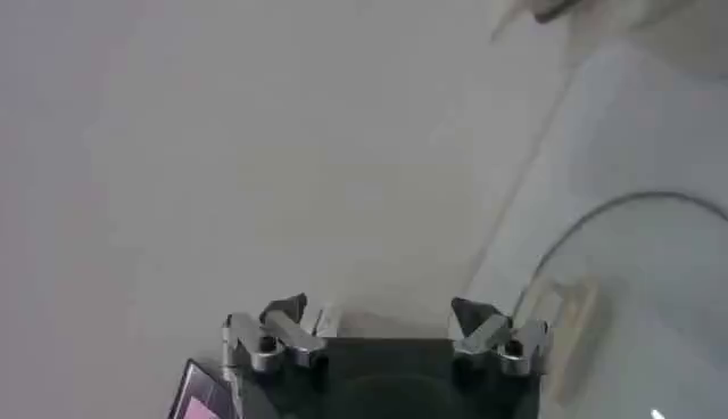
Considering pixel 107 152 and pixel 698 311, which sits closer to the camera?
pixel 698 311

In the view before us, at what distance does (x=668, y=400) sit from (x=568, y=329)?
2.86 inches

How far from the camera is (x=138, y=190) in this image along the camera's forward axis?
684mm

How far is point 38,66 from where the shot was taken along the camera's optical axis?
65.2cm

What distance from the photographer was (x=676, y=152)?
30.5 centimetres

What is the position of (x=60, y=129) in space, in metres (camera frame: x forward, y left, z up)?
(0.673, 0.544, 0.146)

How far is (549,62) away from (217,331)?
2.474ft

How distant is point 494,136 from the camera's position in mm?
603

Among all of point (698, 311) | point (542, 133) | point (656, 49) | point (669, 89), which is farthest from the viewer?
point (542, 133)

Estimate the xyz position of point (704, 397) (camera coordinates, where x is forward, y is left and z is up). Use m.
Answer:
(0.219, -0.200, -0.110)

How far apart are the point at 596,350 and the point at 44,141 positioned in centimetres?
89.3

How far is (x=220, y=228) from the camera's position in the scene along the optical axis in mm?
686

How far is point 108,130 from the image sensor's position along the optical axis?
0.664m

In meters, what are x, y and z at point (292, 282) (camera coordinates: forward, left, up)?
(0.697, 0.127, -0.135)

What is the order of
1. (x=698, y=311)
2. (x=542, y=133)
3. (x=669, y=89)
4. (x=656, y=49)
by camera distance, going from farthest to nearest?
(x=542, y=133) → (x=669, y=89) → (x=656, y=49) → (x=698, y=311)

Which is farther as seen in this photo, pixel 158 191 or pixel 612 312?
pixel 158 191

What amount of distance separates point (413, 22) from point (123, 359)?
0.855m

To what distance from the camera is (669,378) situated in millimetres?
242

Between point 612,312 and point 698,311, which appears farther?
point 612,312

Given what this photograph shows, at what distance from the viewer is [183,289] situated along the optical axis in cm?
72.3

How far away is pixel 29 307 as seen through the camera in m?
0.768

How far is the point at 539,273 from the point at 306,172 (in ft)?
1.294

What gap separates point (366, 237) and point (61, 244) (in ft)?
1.963
